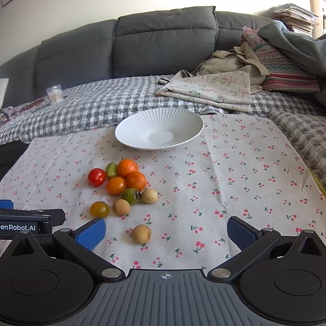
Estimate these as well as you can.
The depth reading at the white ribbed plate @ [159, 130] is 0.50m.
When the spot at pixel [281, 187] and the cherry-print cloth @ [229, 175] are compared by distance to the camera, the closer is the spot at pixel [281, 187].
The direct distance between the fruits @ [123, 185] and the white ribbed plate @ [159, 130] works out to 0.22m.
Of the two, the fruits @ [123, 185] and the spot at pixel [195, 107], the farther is the spot at pixel [195, 107].
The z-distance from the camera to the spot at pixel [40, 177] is 0.40m.
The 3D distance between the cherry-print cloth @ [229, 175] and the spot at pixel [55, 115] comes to 0.60m.
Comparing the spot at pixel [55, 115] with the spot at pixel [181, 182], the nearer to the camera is the spot at pixel [181, 182].
